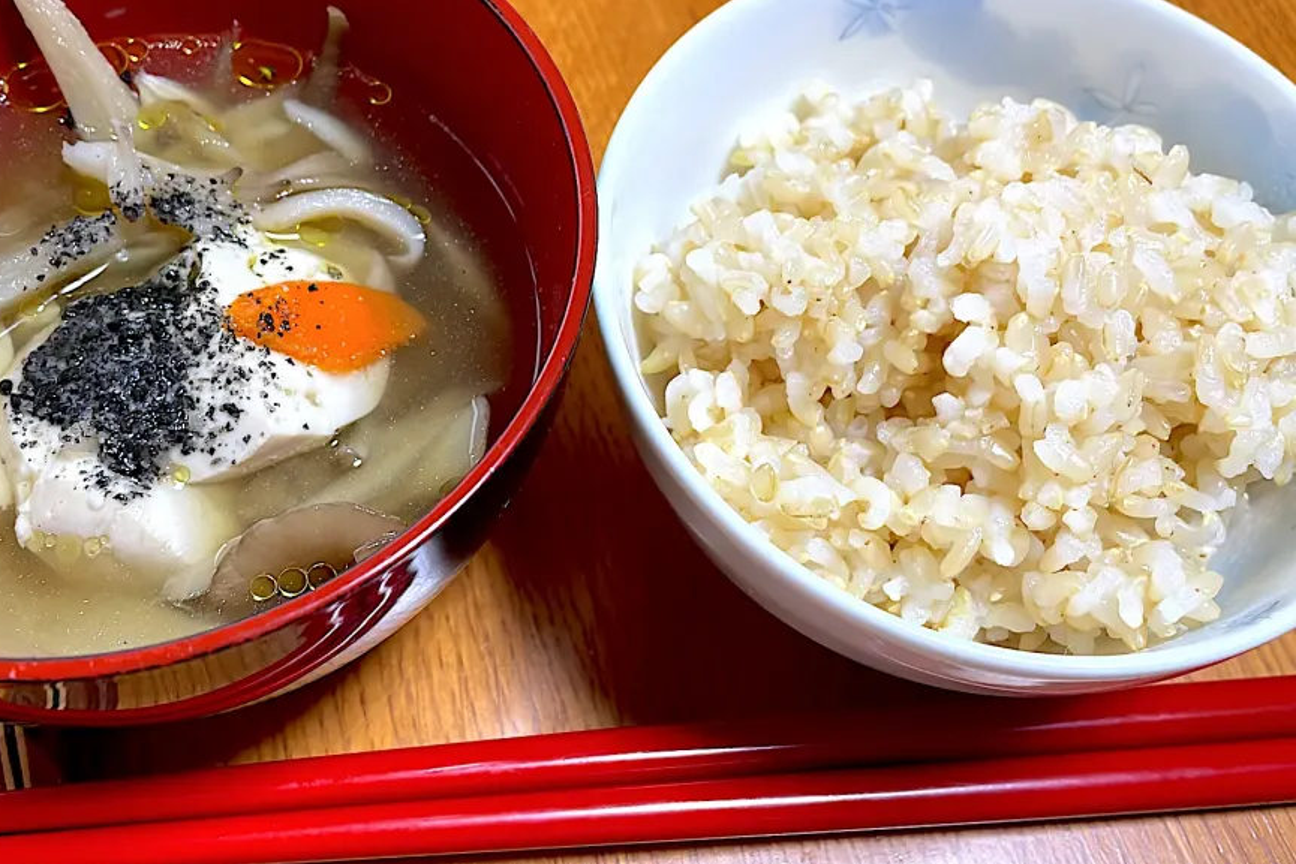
Operator: Compared to 3 cm, is the orange carrot slice wider? (Y/N)
Robot: N
Operator: Figure out the length of the orange carrot slice. (in centimetres) Roughly is fine. Digits only.
Robot: 3
Operator: The orange carrot slice is how far from the camera? (in centimetres) Roughly is fine. Digits only.
Robot: 25
